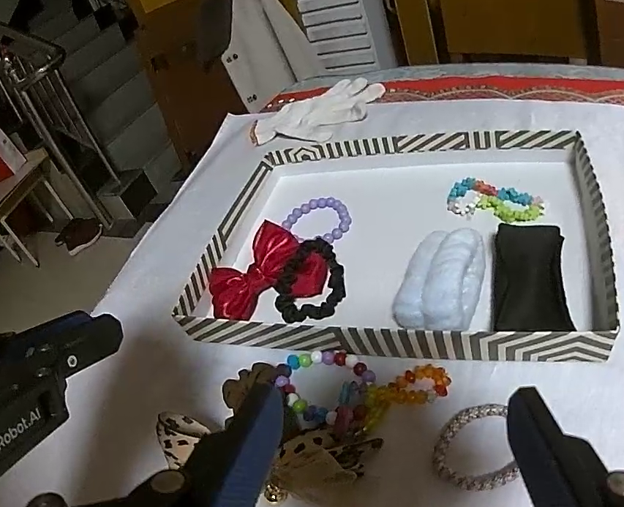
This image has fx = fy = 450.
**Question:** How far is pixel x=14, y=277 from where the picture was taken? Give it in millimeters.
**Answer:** 2449 millimeters

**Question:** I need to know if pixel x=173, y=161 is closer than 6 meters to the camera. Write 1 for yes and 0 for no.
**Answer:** 1

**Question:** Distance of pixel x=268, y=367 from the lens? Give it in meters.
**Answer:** 0.317 meters

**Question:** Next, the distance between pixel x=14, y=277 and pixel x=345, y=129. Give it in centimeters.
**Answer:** 276.5 centimeters

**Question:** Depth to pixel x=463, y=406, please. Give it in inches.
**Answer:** 10.1 inches

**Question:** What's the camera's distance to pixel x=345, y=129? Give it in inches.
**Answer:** 21.8 inches

